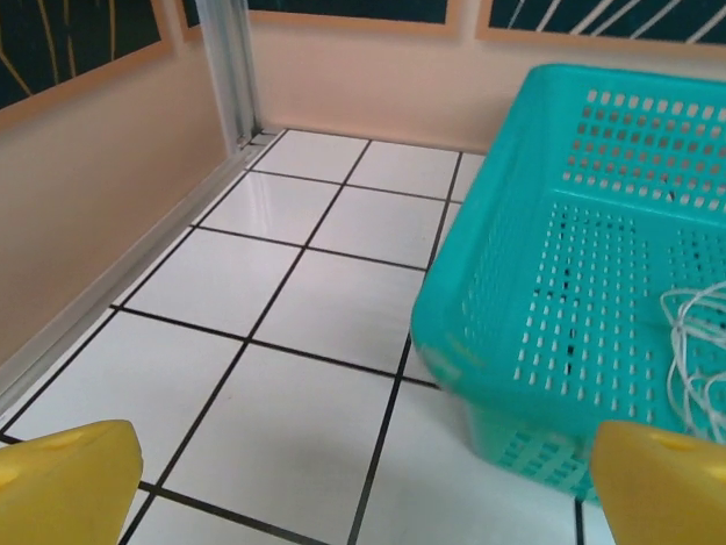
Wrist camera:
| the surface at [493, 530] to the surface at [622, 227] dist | 11.1 in |
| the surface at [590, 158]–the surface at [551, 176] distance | 1.4 in |
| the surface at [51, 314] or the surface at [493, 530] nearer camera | the surface at [493, 530] |
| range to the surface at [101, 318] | 12.1 in |
